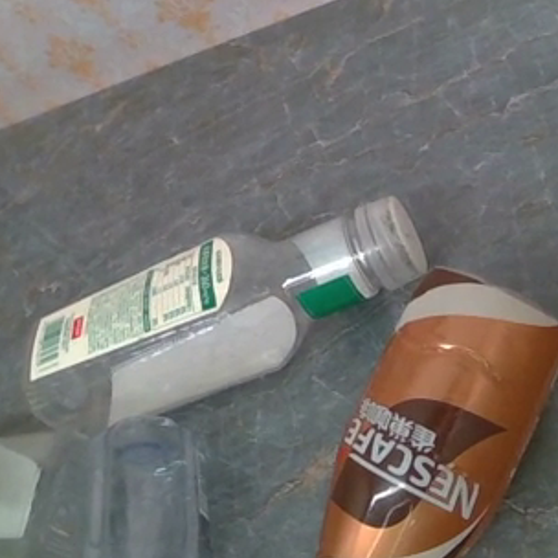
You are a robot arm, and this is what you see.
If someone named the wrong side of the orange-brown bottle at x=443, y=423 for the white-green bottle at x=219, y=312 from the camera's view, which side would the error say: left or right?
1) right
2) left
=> 1) right
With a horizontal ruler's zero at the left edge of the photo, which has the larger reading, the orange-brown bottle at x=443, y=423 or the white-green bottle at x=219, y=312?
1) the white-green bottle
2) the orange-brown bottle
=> 2) the orange-brown bottle
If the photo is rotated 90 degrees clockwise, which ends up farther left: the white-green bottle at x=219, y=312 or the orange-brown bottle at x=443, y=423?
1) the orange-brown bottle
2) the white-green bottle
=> 1) the orange-brown bottle
